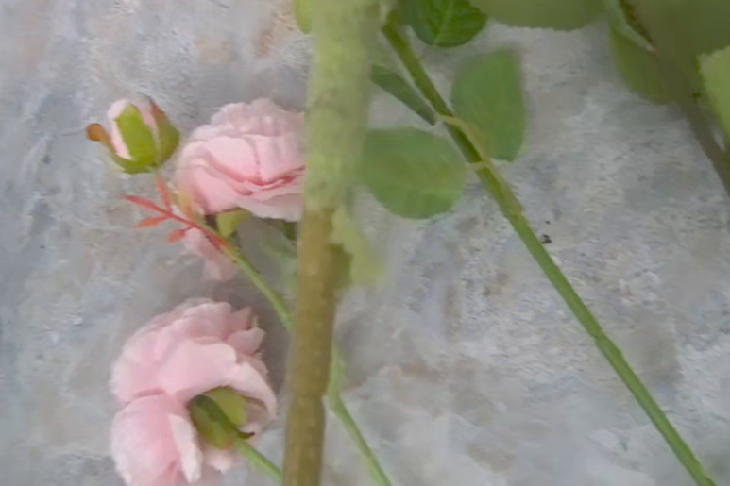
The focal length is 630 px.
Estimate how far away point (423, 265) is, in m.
0.261
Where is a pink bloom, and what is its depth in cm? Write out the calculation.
Position in the image: (244, 152)
Opposite edges: (238, 207), (244, 104)
Span in the image = sqrt((244 - 238)^2 + (207 - 104)^2) = 103 px
True span: about 3.9 cm
Depth = focal length * true span / span in the image = 630 * 3.9 / 103 = 23.9 cm
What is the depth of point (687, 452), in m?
0.220
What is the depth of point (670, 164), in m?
0.233
